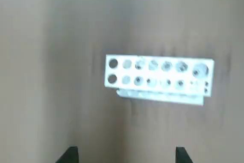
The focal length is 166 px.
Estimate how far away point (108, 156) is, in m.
0.490
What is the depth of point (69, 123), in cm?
52.1
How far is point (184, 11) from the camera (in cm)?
40.4
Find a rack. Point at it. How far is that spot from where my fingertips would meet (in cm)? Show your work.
Where the fingertips would meet: pixel (128, 149), depth ~ 15.6 cm
Rack: pixel (158, 78), depth ~ 33.9 cm
Ahead = object depth - fingertip depth = 33.9 - 15.6 = 18.3 cm
Right of the fingertips ~ 5.1 cm
Down from the fingertips ~ -8.0 cm
Distance = sqrt(ahead**2 + right**2 + down**2) = sqrt(18.3**2 + 5.1**2 + (-8.0)**2) = 20.6 cm
